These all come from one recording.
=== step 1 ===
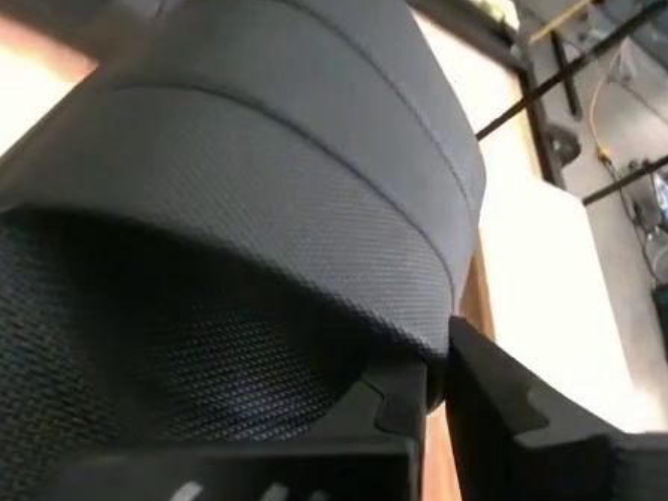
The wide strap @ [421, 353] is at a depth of 83 mm.
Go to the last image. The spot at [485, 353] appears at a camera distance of 83 mm.
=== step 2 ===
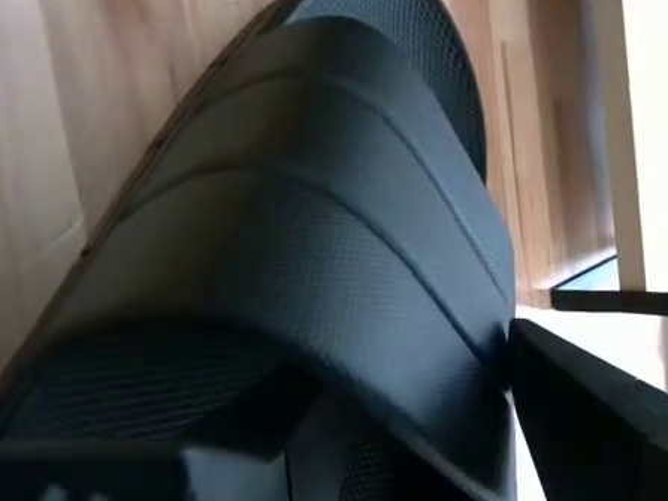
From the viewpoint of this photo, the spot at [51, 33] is 104 mm away.
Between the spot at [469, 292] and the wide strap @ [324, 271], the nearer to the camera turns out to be the wide strap @ [324, 271].
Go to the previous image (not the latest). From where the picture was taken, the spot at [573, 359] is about 423 mm away.
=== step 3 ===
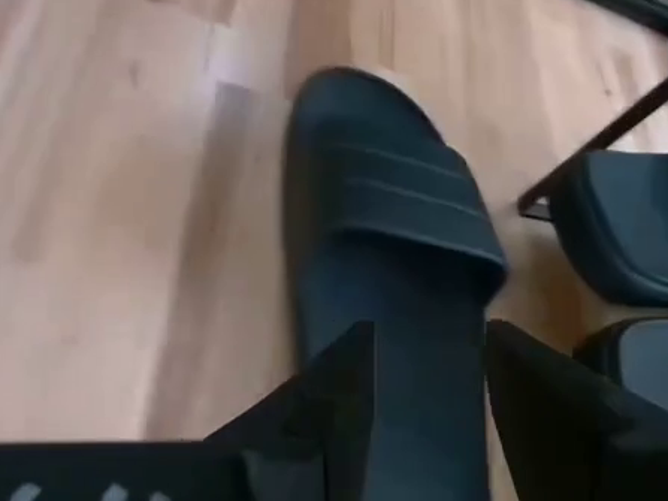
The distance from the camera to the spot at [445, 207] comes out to 199 mm.
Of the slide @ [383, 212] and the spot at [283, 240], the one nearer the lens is the slide @ [383, 212].
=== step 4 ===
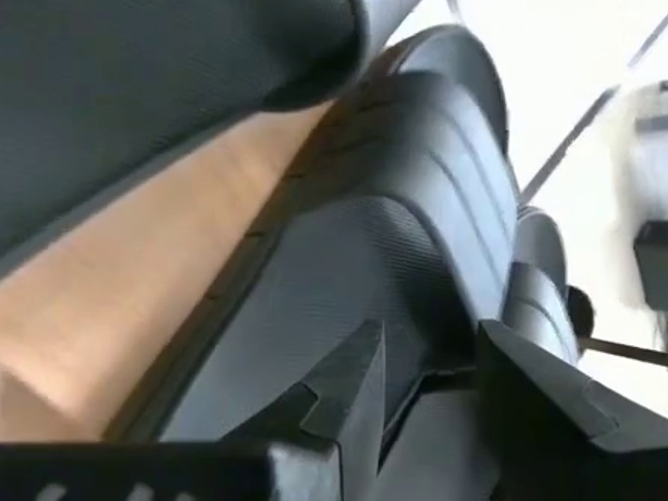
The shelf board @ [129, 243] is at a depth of 147 mm.
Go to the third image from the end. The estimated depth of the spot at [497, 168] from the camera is 205 mm.
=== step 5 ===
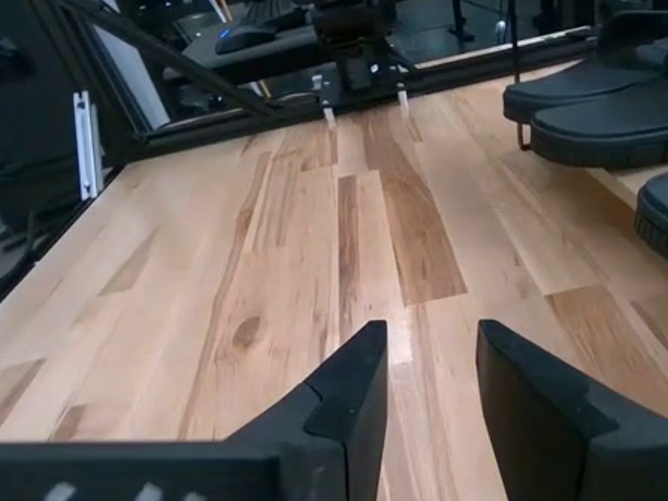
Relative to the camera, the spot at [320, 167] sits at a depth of 562 mm.
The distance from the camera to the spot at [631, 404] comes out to 63 mm.
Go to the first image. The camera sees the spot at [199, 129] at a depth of 85 mm.
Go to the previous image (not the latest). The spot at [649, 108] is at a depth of 2993 mm.
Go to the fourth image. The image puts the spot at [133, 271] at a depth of 148 mm.
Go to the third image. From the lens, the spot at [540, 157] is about 319 mm away.
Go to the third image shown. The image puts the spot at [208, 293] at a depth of 214 mm.
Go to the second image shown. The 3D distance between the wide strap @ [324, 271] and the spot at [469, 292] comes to 36 mm.
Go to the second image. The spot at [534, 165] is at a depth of 227 mm.
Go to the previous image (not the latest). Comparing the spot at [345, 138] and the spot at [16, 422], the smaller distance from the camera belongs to the spot at [16, 422].
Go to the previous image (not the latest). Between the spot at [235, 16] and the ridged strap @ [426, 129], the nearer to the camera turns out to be the spot at [235, 16].
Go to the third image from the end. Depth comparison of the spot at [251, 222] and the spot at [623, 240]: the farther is the spot at [251, 222].
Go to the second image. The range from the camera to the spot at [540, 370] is 83 mm.
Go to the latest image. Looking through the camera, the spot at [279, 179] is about 557 mm away.
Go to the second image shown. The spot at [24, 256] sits 100 mm from the camera.
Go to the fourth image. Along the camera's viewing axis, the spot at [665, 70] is 2934 mm out.
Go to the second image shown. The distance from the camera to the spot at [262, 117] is 81 mm.
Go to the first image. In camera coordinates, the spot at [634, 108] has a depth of 3494 mm.
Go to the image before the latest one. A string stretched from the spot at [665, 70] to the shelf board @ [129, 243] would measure 3761 mm.
